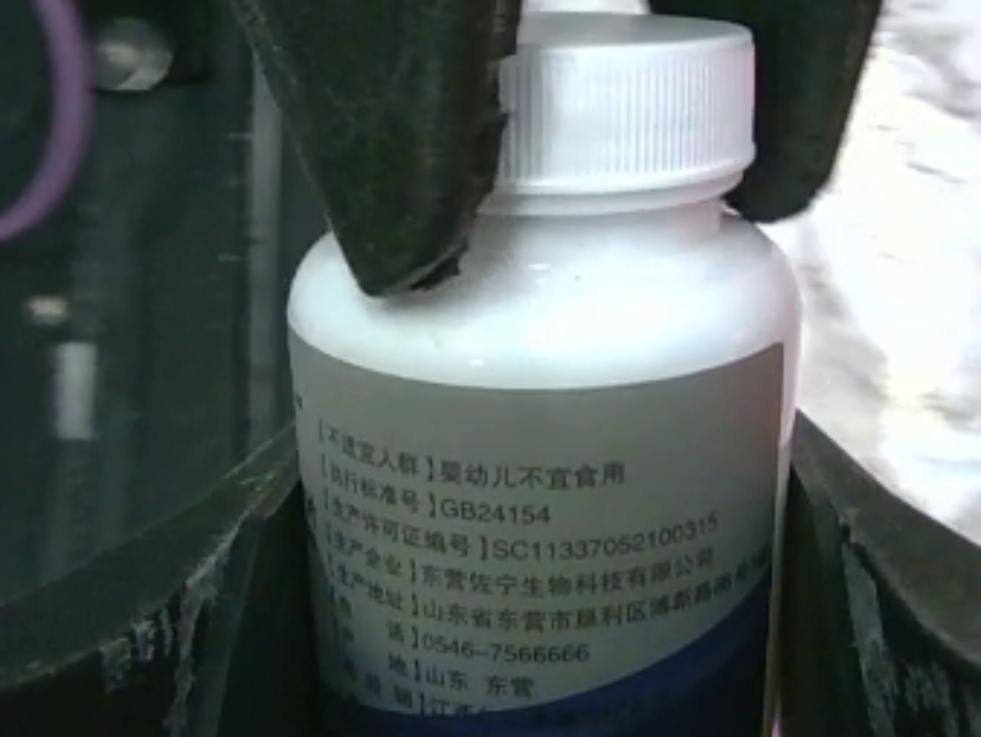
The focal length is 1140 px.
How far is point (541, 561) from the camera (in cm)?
9.5
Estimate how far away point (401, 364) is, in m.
0.093
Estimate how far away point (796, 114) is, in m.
0.112
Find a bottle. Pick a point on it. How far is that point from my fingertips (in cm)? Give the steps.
Where the fingertips would meet: at (559, 432), depth ≈ 14.9 cm
Bottle: at (541, 480), depth ≈ 9.3 cm
Forward = object depth - fingertip depth = 9.3 - 14.9 = -5.6 cm
Right of the fingertips ≈ 0.1 cm
Down from the fingertips ≈ -0.3 cm
Distance = √(forward² + right² + down²) = √((-5.6)² + 0.1² + (-0.3)²) = 5.6 cm
